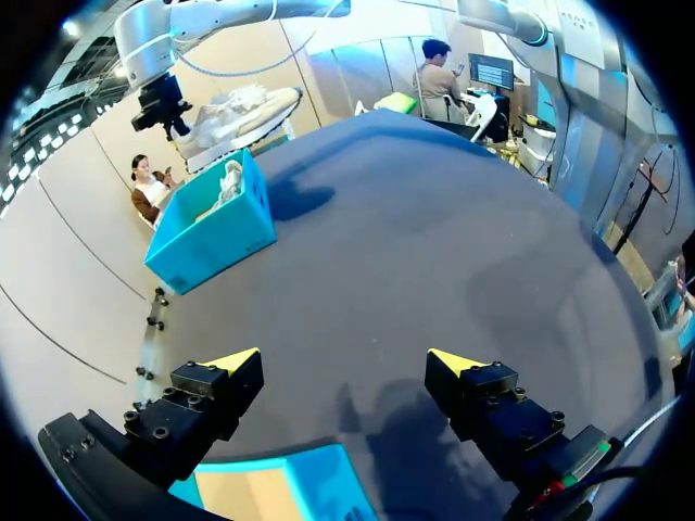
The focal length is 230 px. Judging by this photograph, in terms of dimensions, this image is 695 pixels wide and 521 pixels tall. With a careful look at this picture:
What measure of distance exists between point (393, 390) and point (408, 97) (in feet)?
7.029

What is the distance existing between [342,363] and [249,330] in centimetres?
17.9

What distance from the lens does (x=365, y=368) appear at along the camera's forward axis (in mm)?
285

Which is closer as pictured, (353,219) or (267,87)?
(353,219)

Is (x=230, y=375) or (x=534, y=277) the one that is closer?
(x=230, y=375)

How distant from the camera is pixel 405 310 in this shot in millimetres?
321

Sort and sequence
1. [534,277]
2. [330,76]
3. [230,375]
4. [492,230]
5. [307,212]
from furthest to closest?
[330,76] > [307,212] > [492,230] > [534,277] > [230,375]

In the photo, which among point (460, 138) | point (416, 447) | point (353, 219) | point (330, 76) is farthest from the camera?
point (330, 76)

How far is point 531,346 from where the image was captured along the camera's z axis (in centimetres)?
22.8

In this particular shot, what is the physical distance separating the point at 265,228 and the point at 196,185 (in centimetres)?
42.2

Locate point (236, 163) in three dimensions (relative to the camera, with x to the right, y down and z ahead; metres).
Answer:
(-0.328, -0.309, 0.586)

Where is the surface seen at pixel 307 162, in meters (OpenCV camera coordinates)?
(-0.125, -0.345, 0.702)

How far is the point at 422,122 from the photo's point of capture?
2.367 feet

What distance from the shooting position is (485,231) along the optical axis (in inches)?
14.23

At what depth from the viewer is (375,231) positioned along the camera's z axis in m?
0.430

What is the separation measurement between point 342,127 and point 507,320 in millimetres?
925

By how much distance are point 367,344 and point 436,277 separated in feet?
0.483

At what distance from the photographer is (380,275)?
368mm

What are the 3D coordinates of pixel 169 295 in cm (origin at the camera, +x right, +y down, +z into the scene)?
(-48.1, 8.1, 49.2)

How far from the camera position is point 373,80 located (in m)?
1.649

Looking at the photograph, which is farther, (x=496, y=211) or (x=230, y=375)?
(x=496, y=211)

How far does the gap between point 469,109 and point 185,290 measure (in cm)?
241.0

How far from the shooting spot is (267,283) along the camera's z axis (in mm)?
421
